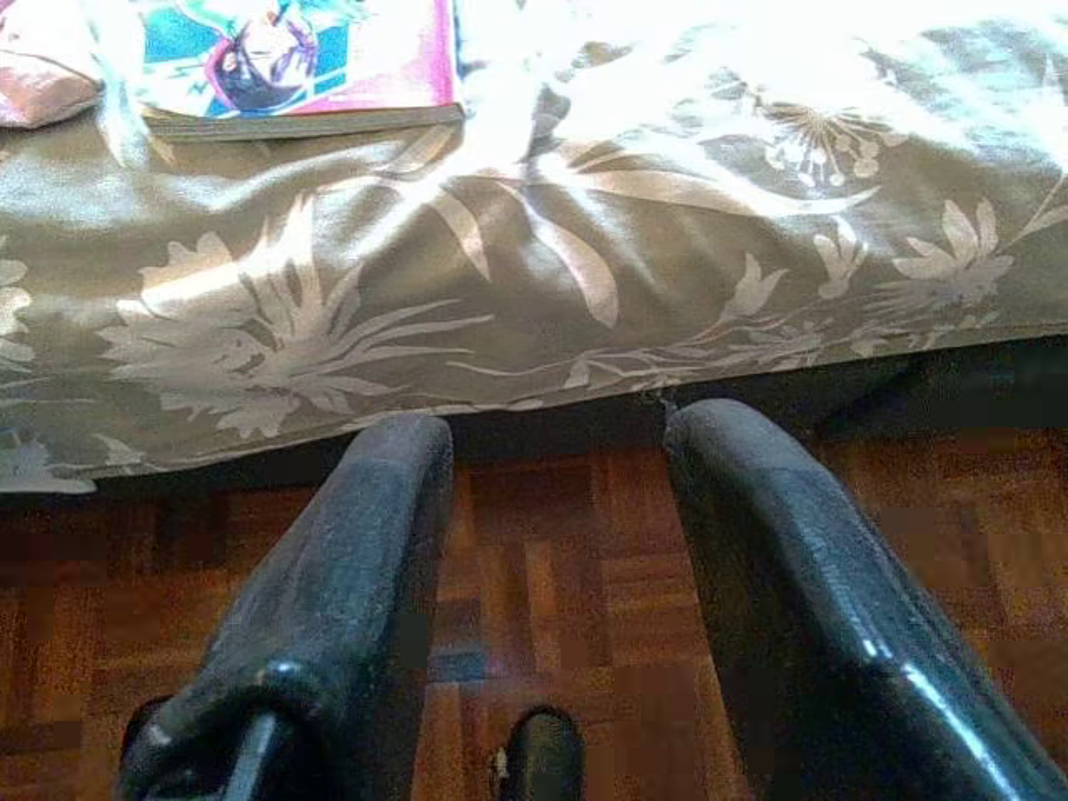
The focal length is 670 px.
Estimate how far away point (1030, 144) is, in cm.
36.7
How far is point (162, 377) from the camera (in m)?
0.385
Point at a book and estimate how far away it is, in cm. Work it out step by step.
Pixel: (236, 67)
Edges: (142, 70), (456, 70)
Size in pixels = 456 - 142 = 314 px
Actual size ≈ 15.0 cm
Distance = focal length * actual size / size in pixels = 670 * 15.0 / 314 = 32.0 cm
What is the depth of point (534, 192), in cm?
34.4
